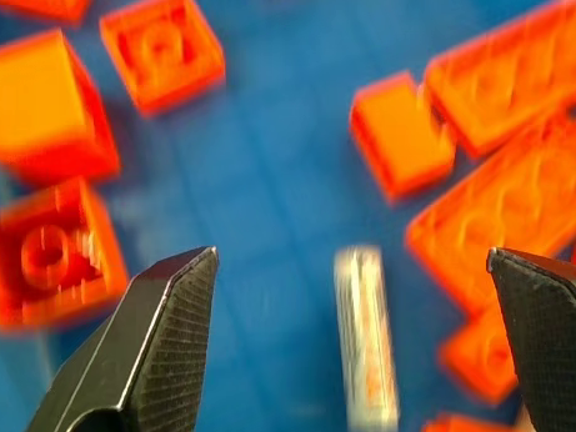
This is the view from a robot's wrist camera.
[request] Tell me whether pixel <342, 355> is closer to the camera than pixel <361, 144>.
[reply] Yes.
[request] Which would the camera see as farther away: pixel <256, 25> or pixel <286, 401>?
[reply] Pixel <256, 25>.
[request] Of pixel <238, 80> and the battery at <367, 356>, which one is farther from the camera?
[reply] Pixel <238, 80>.
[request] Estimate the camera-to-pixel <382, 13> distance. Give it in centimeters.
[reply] About 18.4cm.
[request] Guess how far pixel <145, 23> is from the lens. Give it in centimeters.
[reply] About 17.2cm.
